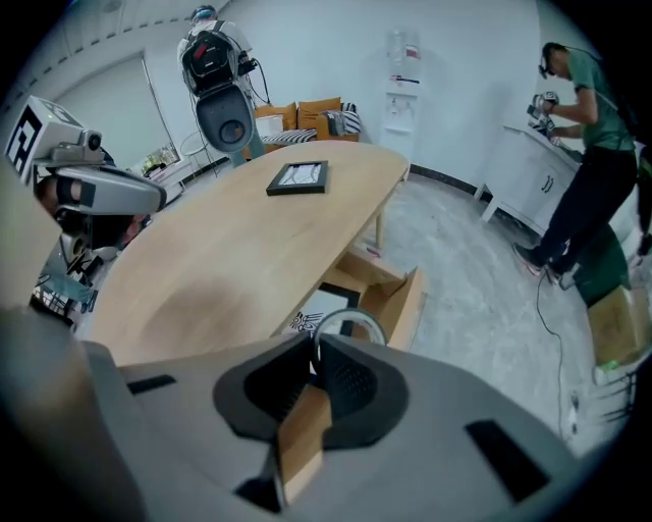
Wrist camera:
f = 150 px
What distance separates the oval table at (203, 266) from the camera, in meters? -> 0.186
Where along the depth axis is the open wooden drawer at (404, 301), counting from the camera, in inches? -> 6.5
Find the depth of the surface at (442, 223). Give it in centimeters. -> 84.0
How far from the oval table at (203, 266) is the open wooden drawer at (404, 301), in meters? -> 0.268
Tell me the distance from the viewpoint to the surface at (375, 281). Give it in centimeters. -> 24.5
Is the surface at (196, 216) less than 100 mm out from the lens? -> no
